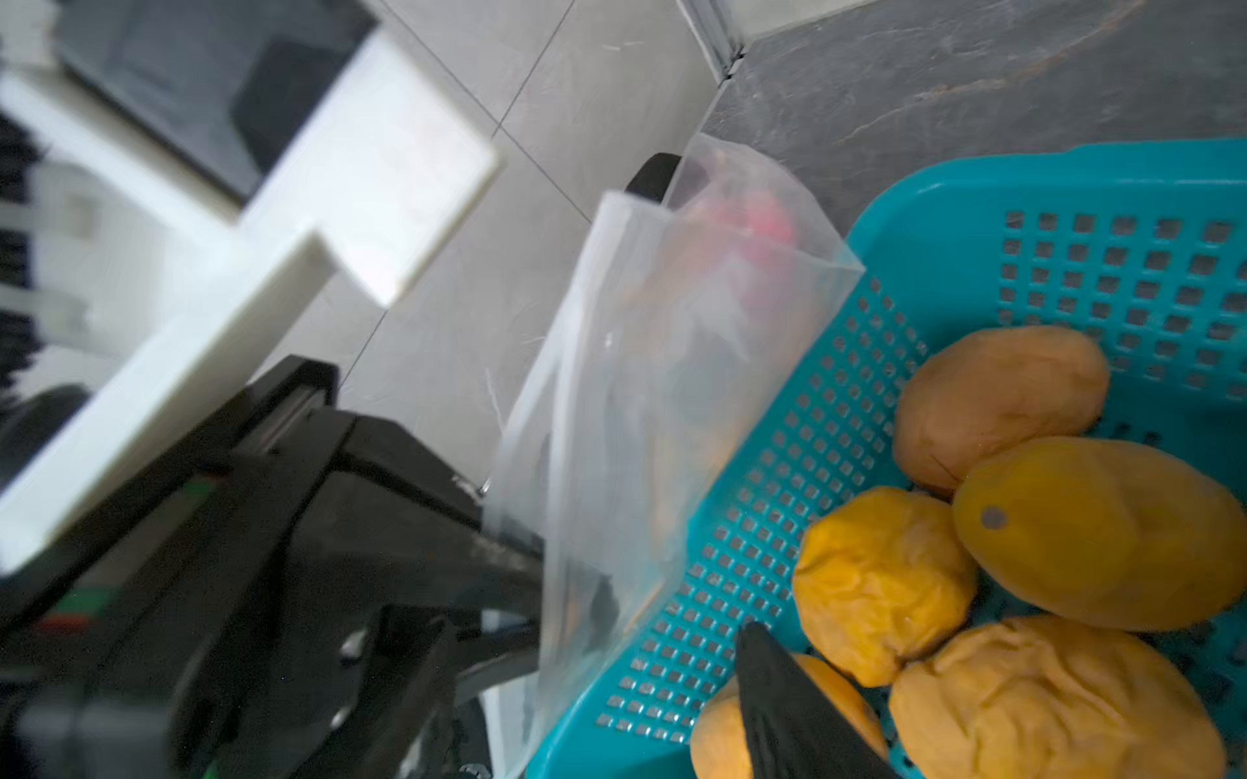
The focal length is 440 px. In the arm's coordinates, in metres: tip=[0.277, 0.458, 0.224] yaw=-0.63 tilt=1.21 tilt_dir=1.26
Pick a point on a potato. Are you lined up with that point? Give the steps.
Potato: pixel (1015, 385)
Where the gripper would land if it went straight down: (856, 695)
Gap right in the image ≈ 0.109 m
Gap up in the image ≈ 0.099 m
Image right, in the arm's axes = (cos(yaw), sin(yaw)) = (cos(-0.63), sin(-0.63)) = (0.808, -0.589)
Image up, in the arm's axes = (-sin(yaw), cos(yaw)) = (0.589, 0.808)
Move = gap right · image right + gap up · image up = 0.109 · (0.808, -0.589) + 0.099 · (0.589, 0.808) = (0.146, 0.016) m
Goal = tip + move = (0.277, 0.458) + (0.146, 0.016) = (0.423, 0.474) m
Distance to move = √(0.146² + 0.016²) = 0.147 m
Lined up (within 0.02 m)? 0.147 ≥ 0.02, so no
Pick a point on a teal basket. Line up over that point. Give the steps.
Teal basket: pixel (1097, 239)
Where the gripper would land if it went straight down: (856, 695)
Gap right in the image ≈ 0.148 m
Gap up in the image ≈ 0.128 m
Image right, in the arm's axes = (cos(yaw), sin(yaw)) = (cos(-0.63), sin(-0.63)) = (0.808, -0.589)
Image up, in the arm's axes = (-sin(yaw), cos(yaw)) = (0.589, 0.808)
Move = gap right · image right + gap up · image up = 0.148 · (0.808, -0.589) + 0.128 · (0.589, 0.808) = (0.195, 0.016) m
Goal = tip + move = (0.277, 0.458) + (0.195, 0.016) = (0.472, 0.474) m
Distance to move = √(0.195² + 0.016²) = 0.196 m
Lined up to begin with (within 0.02 m)? 0.196 ≥ 0.02, so no
